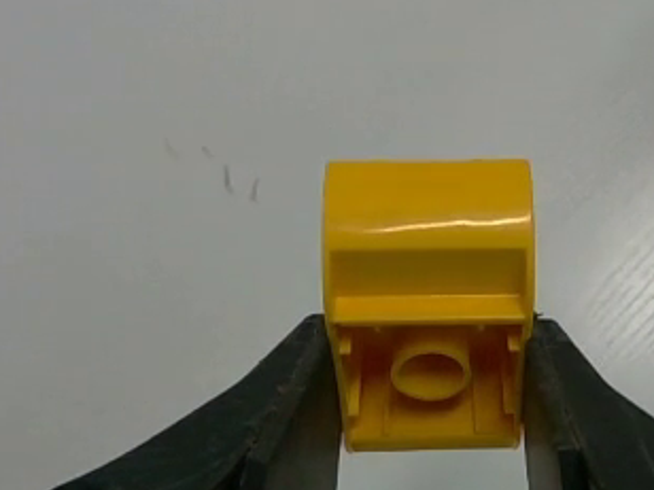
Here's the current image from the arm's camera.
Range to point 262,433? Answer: About 9.4 centimeters
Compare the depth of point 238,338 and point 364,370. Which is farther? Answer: Point 238,338
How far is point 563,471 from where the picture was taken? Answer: About 8.3 centimeters
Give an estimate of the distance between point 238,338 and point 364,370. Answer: About 31.3 centimeters
